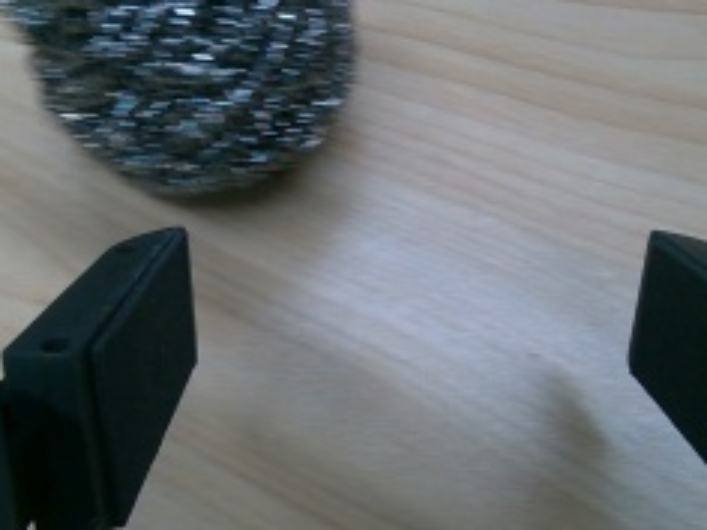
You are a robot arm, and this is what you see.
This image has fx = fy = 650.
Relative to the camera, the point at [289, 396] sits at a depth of 12 cm.
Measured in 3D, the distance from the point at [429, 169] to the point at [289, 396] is 6 cm.
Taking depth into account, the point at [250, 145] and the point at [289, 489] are 6 cm apart.
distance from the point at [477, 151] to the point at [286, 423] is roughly 7 cm
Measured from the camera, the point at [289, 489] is 11 cm away.
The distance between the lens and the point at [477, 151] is 14 cm.
